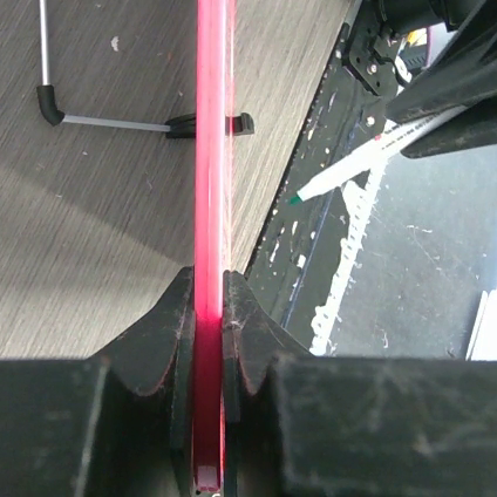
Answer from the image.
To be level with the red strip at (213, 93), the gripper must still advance 0.5 centimeters.
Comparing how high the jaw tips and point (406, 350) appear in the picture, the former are higher.
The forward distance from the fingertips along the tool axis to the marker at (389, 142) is 7.7 centimeters.
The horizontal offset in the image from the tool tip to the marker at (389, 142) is 7.5 centimeters to the right.
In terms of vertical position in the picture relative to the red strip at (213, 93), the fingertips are further down.
